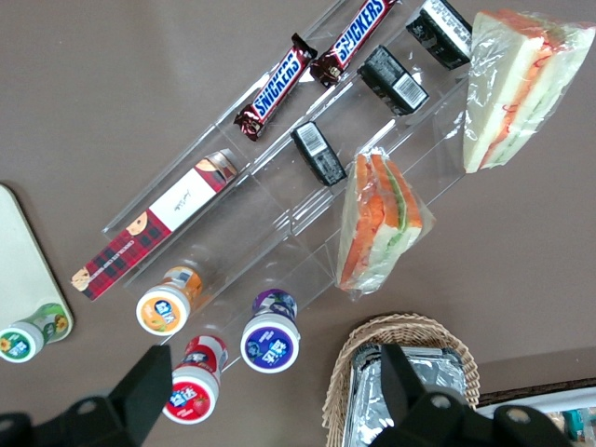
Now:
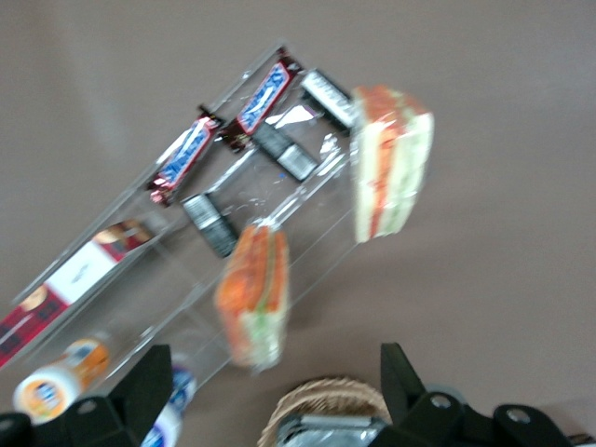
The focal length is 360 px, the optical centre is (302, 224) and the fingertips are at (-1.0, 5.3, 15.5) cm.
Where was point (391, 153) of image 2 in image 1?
[539, 73]
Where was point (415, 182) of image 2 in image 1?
[549, 107]
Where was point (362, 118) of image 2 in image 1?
[504, 39]
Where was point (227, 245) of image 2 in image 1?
[336, 173]
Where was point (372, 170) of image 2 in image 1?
[510, 92]
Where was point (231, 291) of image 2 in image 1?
[371, 206]
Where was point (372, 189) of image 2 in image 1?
[505, 113]
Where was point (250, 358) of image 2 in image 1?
[356, 282]
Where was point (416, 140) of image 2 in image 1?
[573, 57]
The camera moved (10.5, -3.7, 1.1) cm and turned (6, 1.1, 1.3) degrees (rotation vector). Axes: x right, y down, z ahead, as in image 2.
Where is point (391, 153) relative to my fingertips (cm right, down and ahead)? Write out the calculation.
Same point in image 1: (539, 73)
Lens distortion: small
With the camera's turn undone = (539, 73) rotated by (-6, -1.1, -1.3) degrees = (518, 112)
Disparity in x = 518 − 391 = 127 px
Pixels from centre = 518 − 302 = 216 px
Depth = (focal length × move right − pixels from centre × move ahead) / disparity = (360 × 10.5 − 216 × 1.1) / 127 = (3780 − 237.6) / 127 = 3542.4 / 127 = 27.9 cm
Right of the camera = (x − centre x) × depth / focal length = (391 − 302) × 27.9 / 360 = 6.9 cm
Down from the camera = (y − centre y) × depth / focal length = (153 − 224) × 27.9 / 360 = -5.5 cm
Offset = (right, down, depth) − fingertips = (6.9, -5.5, 27.9) − (-1.0, 5.3, 15.5) = (7.9, -10.8, 12.4) cm
If I closed now, would that point be between the fingertips? no
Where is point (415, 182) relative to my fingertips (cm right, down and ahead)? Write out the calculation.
Same point in image 1: (549, 107)
Lens distortion: small
With the camera's turn undone = (549, 107) rotated by (-6, -1.1, -1.3) degrees = (530, 143)
Disparity in x = 530 − 415 = 115 px
Pixels from centre = 530 − 302 = 228 px
Depth = (focal length × move right − pixels from centre × move ahead) / disparity = (360 × 10.5 − 228 × 1.1) / 115 = (3780 − 250.8) / 115 = 3529.2 / 115 = 30.7 cm
Right of the camera = (x − centre x) × depth / focal length = (415 − 302) × 30.7 / 360 = 9.6 cm
Down from the camera = (y − centre y) × depth / focal length = (182 − 224) × 30.7 / 360 = -3.6 cm
Offset = (right, down, depth) − fingertips = (9.6, -3.6, 30.7) − (-1.0, 5.3, 15.5) = (10.6, -8.9, 15.2) cm
If I closed now, would that point be between the fingertips? no
